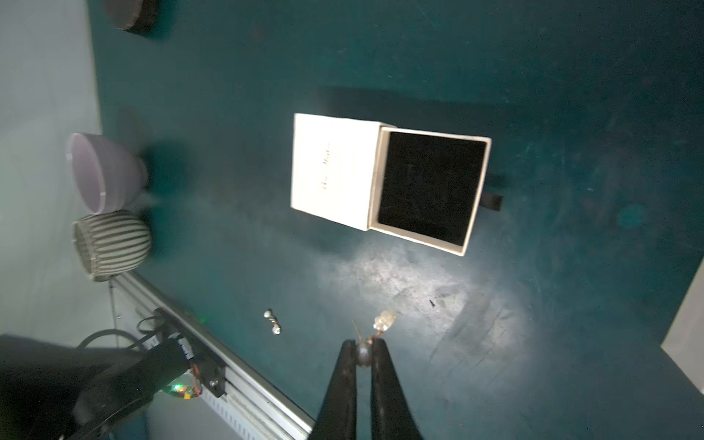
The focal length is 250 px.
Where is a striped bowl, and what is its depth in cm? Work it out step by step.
Position in the image: (111, 237)
Opposite edges: (101, 214), (125, 271)
Apparent span = √((125 - 101)² + (271 - 214)²) = 62 px
True span ≈ 9.3 cm
Distance = focal length × true span / apparent span = 250 × 9.3 / 62 = 37.5 cm
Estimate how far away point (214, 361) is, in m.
0.388
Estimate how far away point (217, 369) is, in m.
0.385
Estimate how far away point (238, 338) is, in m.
0.371
